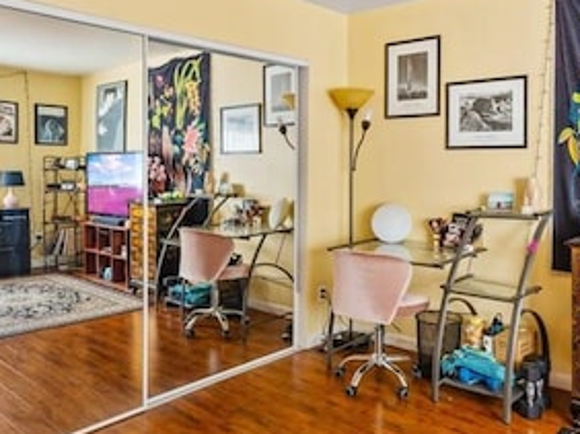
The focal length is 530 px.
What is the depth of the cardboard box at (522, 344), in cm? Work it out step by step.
Edge pixels: (492, 341), (537, 341)
True size ≈ 27.7 cm
Size in pixels = 537 - 492 = 45 px
Depth = focal length * true size / size in pixels = 530 * 27.7 / 45 = 326.2 cm
